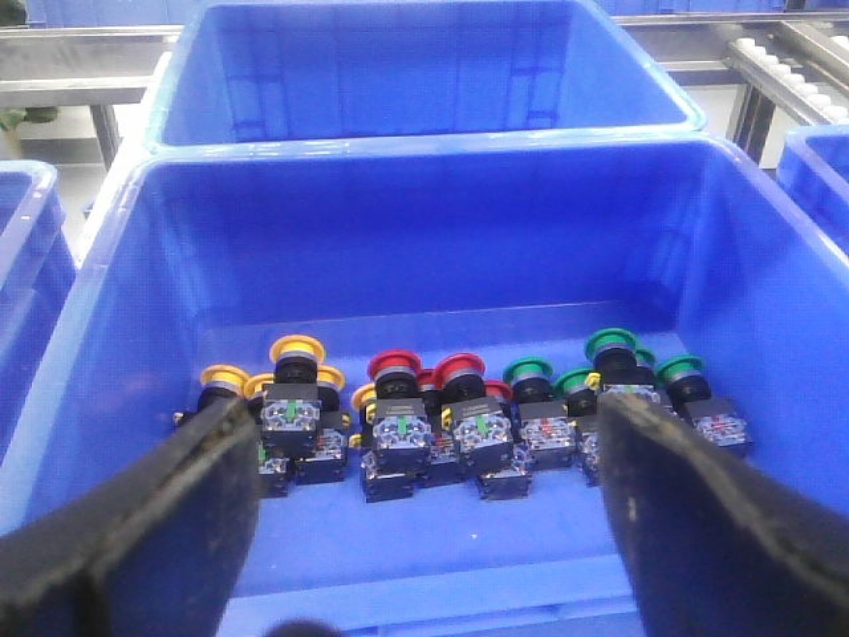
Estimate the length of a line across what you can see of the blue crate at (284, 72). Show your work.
Physical size: about 43.1 cm
Opposite edges: (164, 80), (653, 62)
Size in pixels = sqrt((653 - 164)^2 + (80 - 62)^2) = 489 px
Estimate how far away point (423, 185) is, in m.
0.472
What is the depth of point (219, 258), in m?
0.493
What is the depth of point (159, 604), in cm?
7.8
